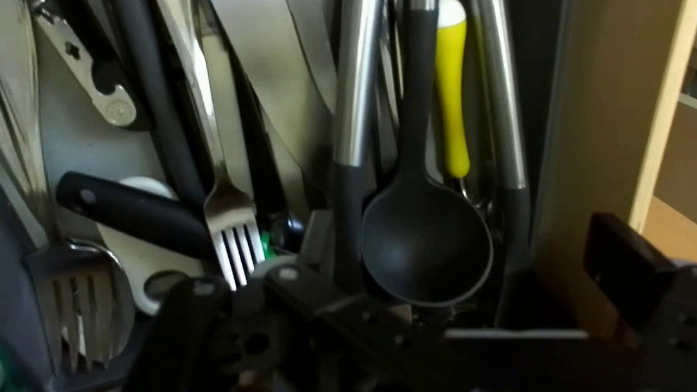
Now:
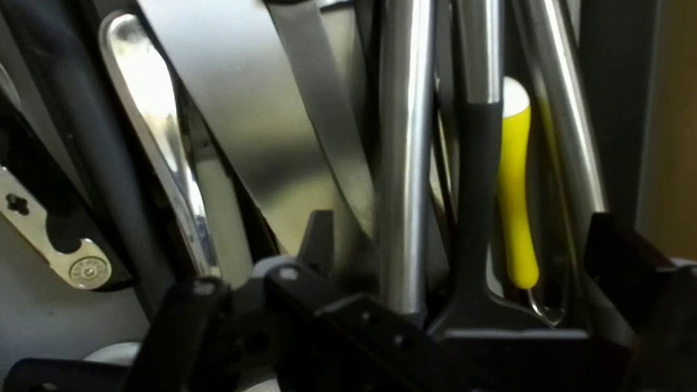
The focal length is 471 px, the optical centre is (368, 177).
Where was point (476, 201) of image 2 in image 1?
[416, 94]
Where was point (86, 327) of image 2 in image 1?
[114, 158]
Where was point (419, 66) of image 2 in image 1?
out of view
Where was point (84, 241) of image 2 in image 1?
[117, 87]
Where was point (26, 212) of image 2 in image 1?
[78, 57]
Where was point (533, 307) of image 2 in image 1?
[463, 192]
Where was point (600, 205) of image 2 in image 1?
[513, 107]
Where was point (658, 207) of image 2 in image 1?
[569, 120]
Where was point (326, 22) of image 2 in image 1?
out of view
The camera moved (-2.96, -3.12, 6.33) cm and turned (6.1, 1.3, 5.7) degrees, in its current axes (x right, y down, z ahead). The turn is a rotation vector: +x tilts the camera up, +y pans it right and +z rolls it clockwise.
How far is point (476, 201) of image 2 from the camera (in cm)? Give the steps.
Same point in image 1: (416, 94)
Lens distortion: small
Without the rotation = (416, 94) rotated by (-6.1, -1.3, -5.7) degrees = (399, 141)
Parallax in x = 399 - 476 = -77 px
Pixels from centre = 399 - 368 = 31 px
Depth = (focal length × move right - pixels from centre × move ahead) / parallax = (471 × (-2.96) - 31 × 6.33) / (-77) = (-1394.16 - 196.23) / (-77) = -1590.39 / (-77) = 20.7 cm
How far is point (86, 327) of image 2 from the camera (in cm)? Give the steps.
Same point in image 1: (114, 158)
Lens distortion: small
Without the rotation = (114, 158) rotated by (-6.1, -1.3, -5.7) degrees = (101, 235)
Parallax in y = 235 - 327 = -92 px
Pixels from centre = 235 - 177 = 58 px
Depth = (focal length × move down - pixels from centre × move ahead) / parallax = (471 × (-3.12) - 58 × 6.33) / (-92) = (-1469.52 - 367.14) / (-92) = -1836.66 / (-92) = 20.0 cm
